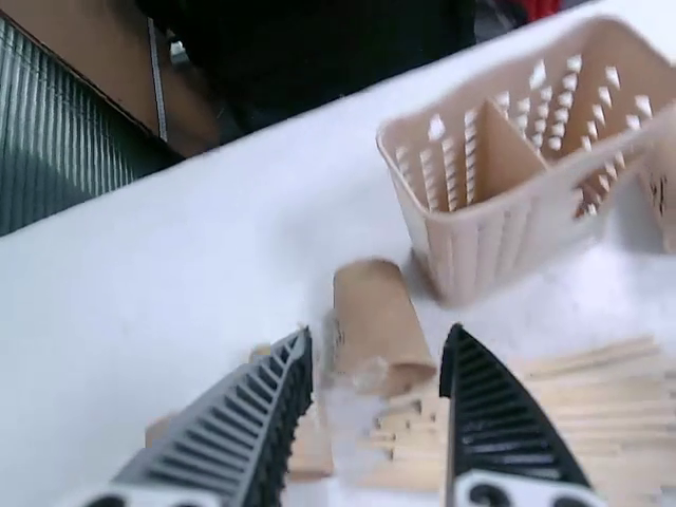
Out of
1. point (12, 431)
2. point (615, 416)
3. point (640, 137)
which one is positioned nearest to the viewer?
point (640, 137)

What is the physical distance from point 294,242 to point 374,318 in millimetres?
140

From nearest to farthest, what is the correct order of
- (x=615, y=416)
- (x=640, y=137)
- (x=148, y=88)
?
1. (x=640, y=137)
2. (x=615, y=416)
3. (x=148, y=88)

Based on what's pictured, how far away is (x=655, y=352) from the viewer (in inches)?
12.74

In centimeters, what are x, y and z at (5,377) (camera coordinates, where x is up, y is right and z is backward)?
(-11.6, -31.1, -44.6)

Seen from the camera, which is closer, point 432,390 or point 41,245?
point 432,390

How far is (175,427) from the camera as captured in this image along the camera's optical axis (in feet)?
0.298

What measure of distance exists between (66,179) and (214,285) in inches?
26.73

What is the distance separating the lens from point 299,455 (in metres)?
0.292

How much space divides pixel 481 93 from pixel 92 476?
0.407 meters

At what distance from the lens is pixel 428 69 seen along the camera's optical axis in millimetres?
476

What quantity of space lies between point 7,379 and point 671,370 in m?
0.545

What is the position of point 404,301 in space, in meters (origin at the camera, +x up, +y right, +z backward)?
(-0.034, 0.046, -0.333)

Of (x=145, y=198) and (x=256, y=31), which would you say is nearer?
(x=145, y=198)

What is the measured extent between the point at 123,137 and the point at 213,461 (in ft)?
4.035

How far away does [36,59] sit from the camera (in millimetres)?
918

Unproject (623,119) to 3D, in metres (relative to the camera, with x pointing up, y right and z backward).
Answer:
(0.081, 0.173, -0.291)

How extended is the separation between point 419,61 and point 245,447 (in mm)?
814

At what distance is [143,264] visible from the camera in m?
0.460

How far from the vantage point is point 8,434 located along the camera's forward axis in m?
0.421

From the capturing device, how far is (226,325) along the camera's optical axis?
1.351ft

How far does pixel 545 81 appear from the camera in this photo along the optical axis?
29.8cm

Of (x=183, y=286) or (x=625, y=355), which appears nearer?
(x=625, y=355)
